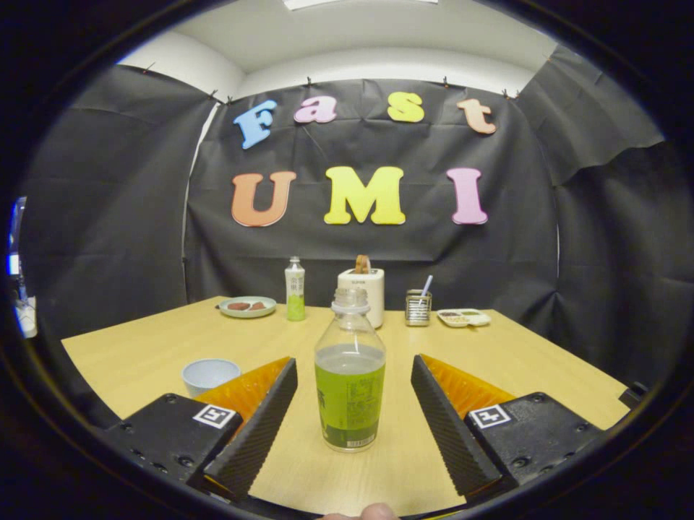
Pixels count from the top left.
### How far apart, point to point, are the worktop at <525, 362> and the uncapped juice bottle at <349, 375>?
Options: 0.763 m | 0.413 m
0.413 m

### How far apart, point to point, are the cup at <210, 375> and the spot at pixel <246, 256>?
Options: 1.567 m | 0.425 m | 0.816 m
0.816 m

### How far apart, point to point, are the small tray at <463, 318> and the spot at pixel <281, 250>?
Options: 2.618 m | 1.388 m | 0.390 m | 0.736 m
0.736 m

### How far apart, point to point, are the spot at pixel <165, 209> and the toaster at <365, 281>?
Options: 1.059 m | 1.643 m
1.059 m

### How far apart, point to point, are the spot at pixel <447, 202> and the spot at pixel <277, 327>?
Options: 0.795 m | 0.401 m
0.795 m

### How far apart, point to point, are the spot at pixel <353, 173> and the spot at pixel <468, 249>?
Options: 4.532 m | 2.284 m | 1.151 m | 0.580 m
0.580 m

